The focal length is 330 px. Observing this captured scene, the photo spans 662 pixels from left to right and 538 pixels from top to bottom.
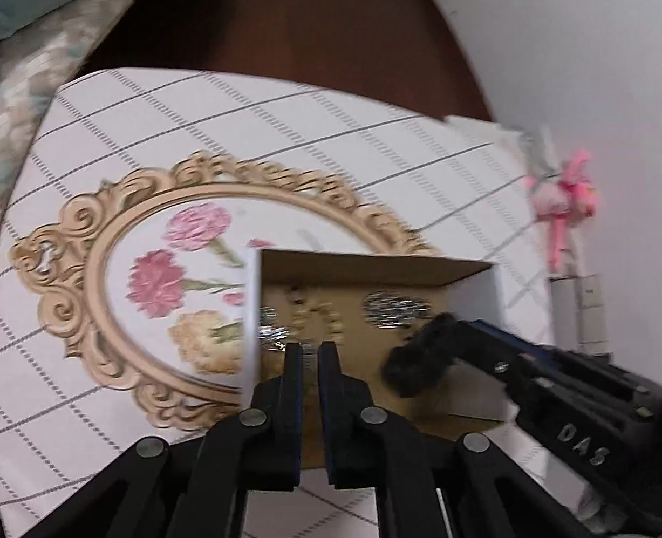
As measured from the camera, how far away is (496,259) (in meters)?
0.32

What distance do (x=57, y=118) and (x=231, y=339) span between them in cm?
26.5

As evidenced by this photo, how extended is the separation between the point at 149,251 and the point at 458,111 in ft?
3.90

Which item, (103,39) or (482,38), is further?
(482,38)

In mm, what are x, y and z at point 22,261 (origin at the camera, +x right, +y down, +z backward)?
(-238, -5, -174)

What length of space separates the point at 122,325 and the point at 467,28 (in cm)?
154.8

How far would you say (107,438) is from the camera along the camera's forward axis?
0.559ft

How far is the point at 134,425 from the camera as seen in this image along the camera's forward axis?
7.11 inches

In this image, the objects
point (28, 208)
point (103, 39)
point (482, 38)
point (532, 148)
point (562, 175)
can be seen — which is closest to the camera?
point (28, 208)

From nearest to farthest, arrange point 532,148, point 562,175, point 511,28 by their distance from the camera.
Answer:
point 562,175 → point 532,148 → point 511,28

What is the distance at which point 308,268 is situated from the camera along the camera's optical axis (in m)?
0.21

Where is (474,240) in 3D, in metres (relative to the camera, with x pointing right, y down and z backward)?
(0.148, -0.029, -0.318)

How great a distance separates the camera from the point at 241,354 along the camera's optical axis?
220mm

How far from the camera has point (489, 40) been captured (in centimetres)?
94.5

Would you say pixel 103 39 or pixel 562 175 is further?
pixel 562 175

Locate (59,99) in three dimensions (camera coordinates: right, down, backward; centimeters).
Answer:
(-26.1, -16.8, -20.9)

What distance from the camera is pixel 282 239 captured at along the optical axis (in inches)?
9.88

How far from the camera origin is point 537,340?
0.32 metres

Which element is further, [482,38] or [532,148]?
[482,38]

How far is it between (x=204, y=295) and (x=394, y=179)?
19.9 cm

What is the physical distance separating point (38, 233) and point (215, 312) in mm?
163

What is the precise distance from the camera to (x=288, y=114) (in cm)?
28.3

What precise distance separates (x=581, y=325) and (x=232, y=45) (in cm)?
128.1
